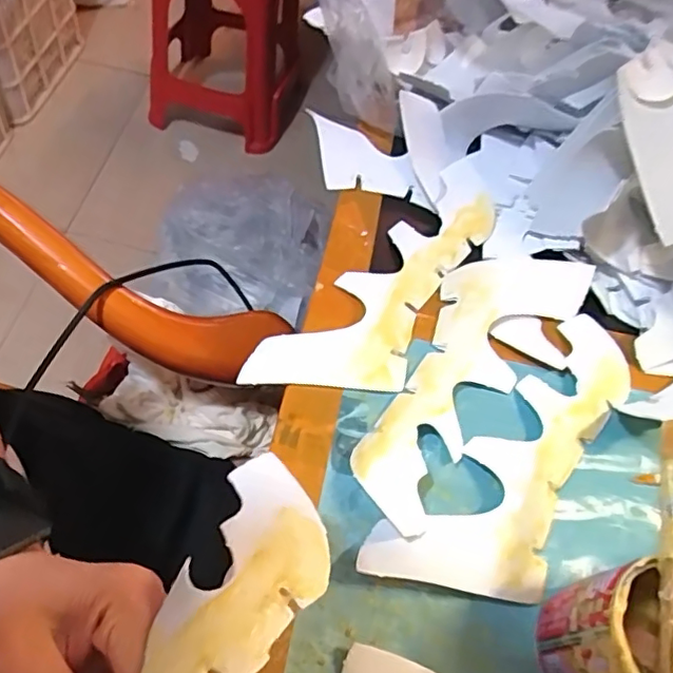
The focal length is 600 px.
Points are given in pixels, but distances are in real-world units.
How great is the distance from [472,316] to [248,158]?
4.074ft

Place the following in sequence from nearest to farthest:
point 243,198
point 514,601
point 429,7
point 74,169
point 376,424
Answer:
1. point 514,601
2. point 376,424
3. point 429,7
4. point 243,198
5. point 74,169

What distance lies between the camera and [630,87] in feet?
1.132

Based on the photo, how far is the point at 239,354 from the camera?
0.449 meters

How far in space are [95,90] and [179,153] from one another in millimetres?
305

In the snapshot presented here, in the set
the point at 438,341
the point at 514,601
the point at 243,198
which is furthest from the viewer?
the point at 243,198

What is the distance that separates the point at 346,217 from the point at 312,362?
0.124 meters

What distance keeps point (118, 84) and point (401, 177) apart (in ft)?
4.474

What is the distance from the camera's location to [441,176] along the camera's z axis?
449mm

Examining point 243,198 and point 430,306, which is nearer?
point 430,306

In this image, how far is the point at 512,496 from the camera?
12.47 inches

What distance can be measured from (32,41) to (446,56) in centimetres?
125.0

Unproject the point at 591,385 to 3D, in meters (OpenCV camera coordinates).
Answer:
(0.145, 0.031, 0.370)

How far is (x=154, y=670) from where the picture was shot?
0.171 meters

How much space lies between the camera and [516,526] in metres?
0.309

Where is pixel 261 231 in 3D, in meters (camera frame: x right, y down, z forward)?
(-0.161, -0.205, 1.217)

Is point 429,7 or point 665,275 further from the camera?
point 429,7

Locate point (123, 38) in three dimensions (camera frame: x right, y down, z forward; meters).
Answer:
(-0.607, -0.823, 1.687)

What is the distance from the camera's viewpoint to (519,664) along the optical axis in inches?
11.10

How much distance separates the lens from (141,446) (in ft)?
1.579

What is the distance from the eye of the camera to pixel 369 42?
1.513 ft

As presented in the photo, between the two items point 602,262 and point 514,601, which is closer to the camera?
point 514,601

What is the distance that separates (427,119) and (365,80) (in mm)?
53
